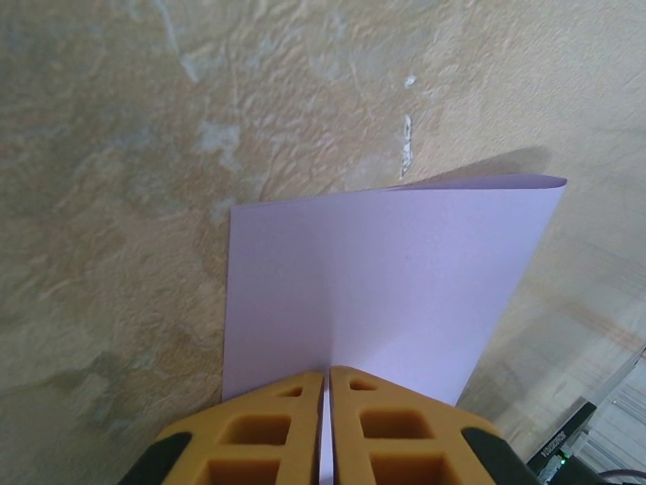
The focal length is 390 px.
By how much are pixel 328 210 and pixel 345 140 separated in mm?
12

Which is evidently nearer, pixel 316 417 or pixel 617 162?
pixel 316 417

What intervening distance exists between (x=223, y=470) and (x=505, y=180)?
0.297 feet

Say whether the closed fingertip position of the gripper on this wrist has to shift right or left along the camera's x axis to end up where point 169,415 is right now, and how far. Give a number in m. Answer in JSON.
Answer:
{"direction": "left", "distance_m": 0.027}

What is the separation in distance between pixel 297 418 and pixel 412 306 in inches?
1.80

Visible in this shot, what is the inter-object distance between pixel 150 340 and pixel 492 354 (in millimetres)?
145

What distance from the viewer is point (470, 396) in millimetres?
172

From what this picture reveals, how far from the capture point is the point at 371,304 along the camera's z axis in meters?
0.090

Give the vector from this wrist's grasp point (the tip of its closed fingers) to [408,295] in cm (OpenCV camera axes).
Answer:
(2.1, -2.1, 0.4)

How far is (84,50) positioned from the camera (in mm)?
39

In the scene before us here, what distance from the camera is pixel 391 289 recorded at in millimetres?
92

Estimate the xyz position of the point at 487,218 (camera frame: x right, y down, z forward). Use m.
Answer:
(0.044, -0.006, 0.102)

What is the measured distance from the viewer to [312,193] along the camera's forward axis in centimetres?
6.6

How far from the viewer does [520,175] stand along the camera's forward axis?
106 millimetres

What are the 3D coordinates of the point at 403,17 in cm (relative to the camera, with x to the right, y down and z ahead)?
(1.3, -3.5, 6.1)

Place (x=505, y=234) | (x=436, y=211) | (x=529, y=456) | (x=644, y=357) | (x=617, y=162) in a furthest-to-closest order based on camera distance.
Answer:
(x=644, y=357), (x=529, y=456), (x=617, y=162), (x=505, y=234), (x=436, y=211)

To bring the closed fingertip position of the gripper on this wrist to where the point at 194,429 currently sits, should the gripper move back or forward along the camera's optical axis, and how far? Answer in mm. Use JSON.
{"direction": "back", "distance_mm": 29}

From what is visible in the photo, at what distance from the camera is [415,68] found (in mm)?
67

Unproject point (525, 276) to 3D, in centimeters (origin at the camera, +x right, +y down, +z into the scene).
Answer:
(7.6, 1.3, 14.4)

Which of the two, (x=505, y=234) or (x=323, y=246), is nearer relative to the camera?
(x=323, y=246)

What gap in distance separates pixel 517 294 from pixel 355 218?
10.3 cm

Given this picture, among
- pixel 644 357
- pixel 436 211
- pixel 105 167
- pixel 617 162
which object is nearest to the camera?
pixel 105 167

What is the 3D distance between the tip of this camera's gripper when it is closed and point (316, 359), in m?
0.010

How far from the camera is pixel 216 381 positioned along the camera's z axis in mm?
73

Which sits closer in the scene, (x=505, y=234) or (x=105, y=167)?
(x=105, y=167)

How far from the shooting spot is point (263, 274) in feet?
0.221
